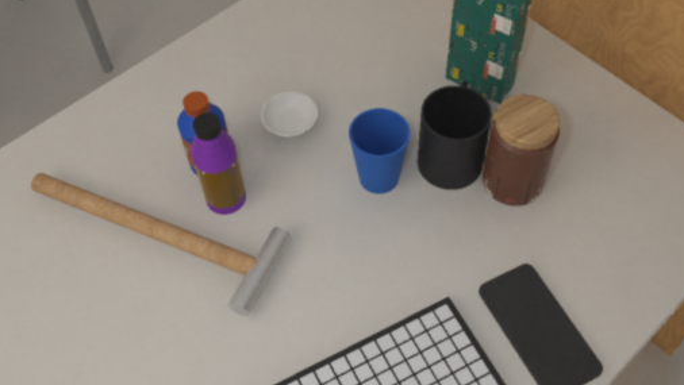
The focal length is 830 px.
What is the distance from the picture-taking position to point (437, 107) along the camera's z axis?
1.055 m

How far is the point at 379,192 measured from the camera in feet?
3.507

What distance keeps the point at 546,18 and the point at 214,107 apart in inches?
24.25

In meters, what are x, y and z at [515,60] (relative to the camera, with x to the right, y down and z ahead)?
(0.233, -0.178, 1.101)

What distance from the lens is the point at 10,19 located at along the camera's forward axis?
226.9cm

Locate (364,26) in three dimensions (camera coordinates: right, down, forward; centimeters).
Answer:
(3.3, -24.8, 123.6)

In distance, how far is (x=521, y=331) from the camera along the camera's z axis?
95.4 cm

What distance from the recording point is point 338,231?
41.12 inches

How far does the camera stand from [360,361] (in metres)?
0.933

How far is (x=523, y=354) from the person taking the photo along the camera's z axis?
0.939 meters

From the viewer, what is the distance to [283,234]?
101.6cm

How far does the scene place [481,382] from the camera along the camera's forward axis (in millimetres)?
914

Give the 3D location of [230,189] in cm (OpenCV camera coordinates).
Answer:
(-13.4, -0.4, 102.3)
